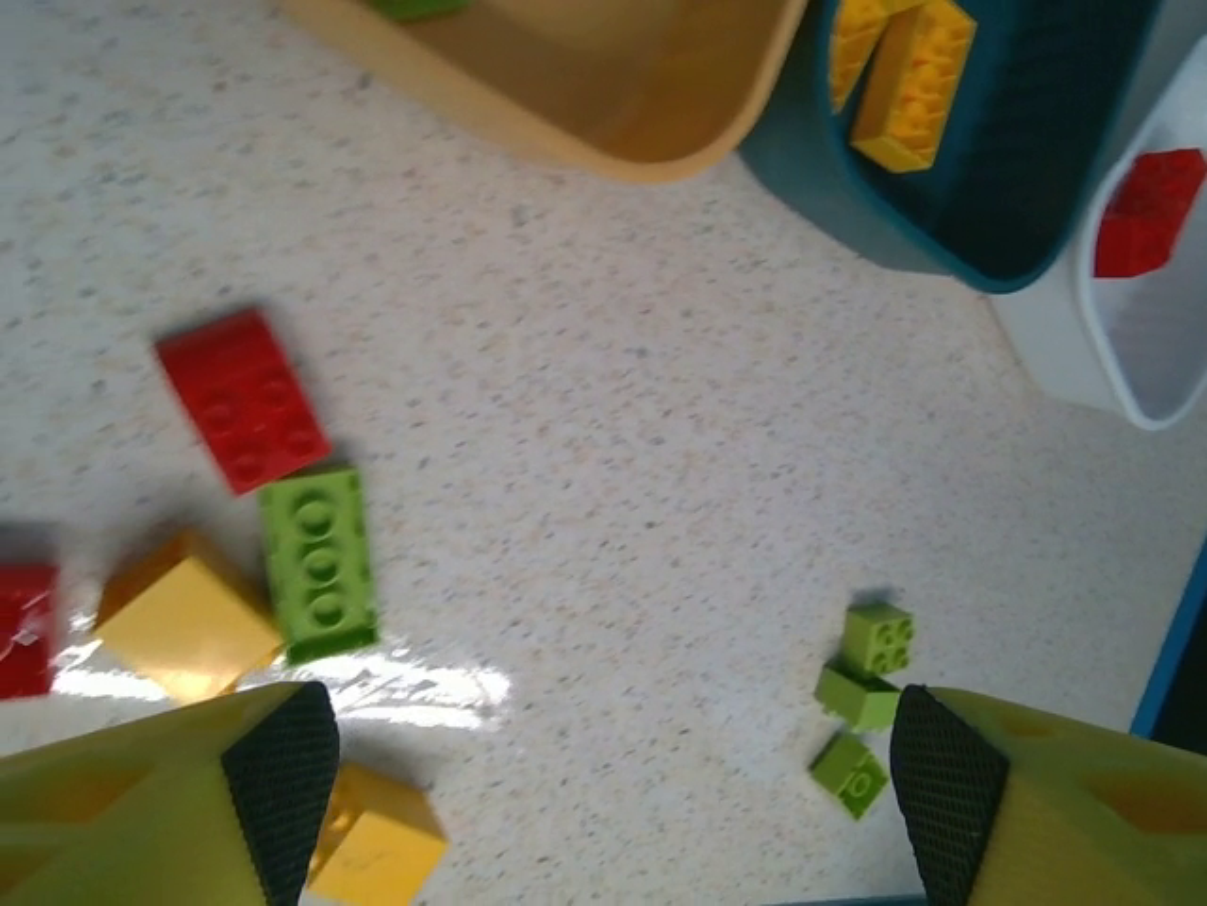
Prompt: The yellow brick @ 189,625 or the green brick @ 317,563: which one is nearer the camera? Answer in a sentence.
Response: Of the two, the yellow brick @ 189,625 and the green brick @ 317,563, the one nearest the camera is the yellow brick.

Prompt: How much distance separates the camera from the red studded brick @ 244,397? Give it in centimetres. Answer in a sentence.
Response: The camera's distance to the red studded brick @ 244,397 comes out to 21.2 cm.

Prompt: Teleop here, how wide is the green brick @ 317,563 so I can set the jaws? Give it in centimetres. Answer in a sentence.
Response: To fit around the green brick @ 317,563, the fingers should spread 3.2 cm.

